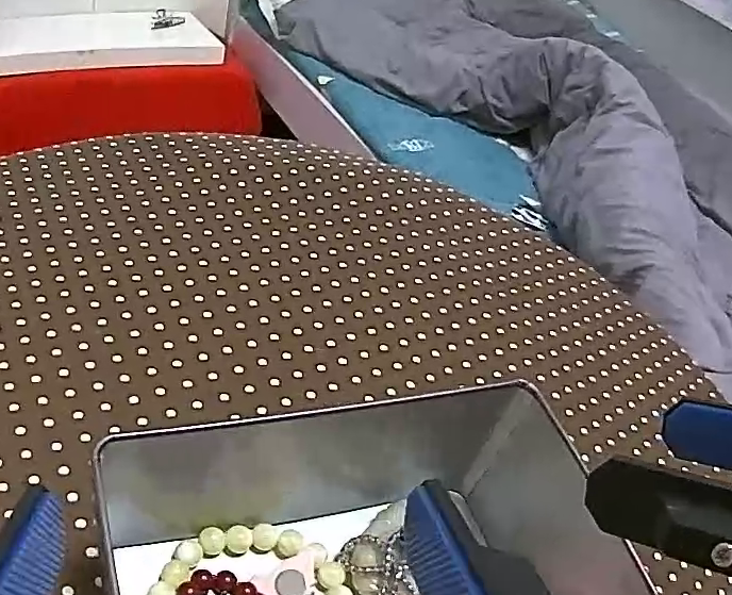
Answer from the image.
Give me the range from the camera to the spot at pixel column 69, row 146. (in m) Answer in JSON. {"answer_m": 0.375}
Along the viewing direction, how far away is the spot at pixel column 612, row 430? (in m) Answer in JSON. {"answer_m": 0.310}
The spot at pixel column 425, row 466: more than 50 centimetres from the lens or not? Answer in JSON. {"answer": false}
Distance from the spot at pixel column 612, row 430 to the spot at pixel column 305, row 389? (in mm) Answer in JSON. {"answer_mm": 157}
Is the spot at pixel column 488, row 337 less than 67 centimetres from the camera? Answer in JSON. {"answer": true}
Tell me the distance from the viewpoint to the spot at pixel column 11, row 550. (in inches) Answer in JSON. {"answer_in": 3.1}
